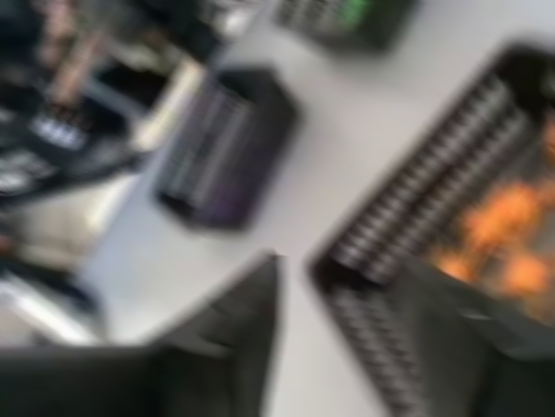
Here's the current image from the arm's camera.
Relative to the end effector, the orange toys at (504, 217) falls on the right.
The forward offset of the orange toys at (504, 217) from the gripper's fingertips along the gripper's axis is 7.9 cm.
